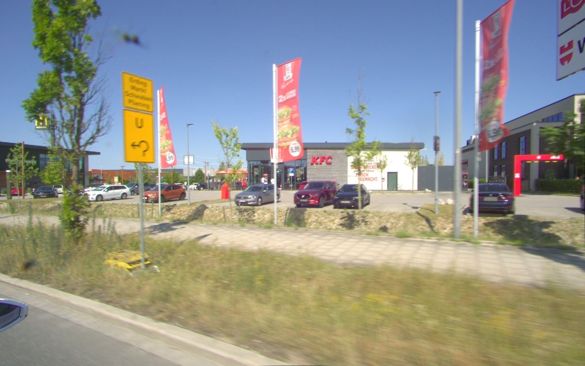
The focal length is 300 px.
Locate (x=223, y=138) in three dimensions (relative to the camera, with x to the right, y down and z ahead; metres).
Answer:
(-3.61, -2.50, 15.54)

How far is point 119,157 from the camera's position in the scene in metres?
5.14

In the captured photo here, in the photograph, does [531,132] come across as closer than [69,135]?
No

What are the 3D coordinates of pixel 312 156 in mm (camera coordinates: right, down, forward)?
(2642, -4214, 40408)

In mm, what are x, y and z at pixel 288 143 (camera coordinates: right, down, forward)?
(-179, -1839, 12622)

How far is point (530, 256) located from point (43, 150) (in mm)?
83789

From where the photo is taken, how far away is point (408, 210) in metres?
16.8

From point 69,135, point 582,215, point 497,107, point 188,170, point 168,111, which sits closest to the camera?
point 168,111

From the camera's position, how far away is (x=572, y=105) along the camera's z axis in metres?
30.9

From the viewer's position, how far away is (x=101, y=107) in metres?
6.71

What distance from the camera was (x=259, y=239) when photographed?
7.71 metres

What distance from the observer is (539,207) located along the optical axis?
55.6ft

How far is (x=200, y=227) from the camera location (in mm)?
9931

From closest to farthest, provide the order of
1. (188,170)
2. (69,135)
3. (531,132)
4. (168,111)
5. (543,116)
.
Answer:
(168,111), (69,135), (188,170), (531,132), (543,116)

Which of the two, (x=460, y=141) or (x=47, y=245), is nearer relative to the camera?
(x=47, y=245)

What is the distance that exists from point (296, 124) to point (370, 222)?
6.28 m

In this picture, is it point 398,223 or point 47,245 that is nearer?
point 47,245

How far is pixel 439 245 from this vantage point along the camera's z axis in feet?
21.4

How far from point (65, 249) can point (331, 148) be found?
3566cm

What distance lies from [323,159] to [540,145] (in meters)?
23.6

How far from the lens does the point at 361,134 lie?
1220cm

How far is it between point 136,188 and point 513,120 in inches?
2124

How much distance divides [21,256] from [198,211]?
1522 centimetres
